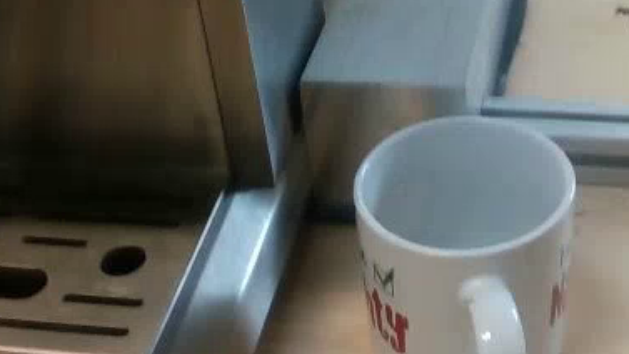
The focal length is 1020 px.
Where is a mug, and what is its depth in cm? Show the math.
Position in the image: (461, 259)
Opposite edges: (363, 281), (565, 296)
Apparent size = √((565 − 363)² + (296 − 281)²) = 203 px
Real size ≈ 7.6 cm
Depth = focal length × real size ÷ apparent size = 1020 × 7.6 ÷ 203 = 38.2 cm
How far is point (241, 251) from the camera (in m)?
0.423
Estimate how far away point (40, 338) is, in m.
0.392
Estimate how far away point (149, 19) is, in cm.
40.6
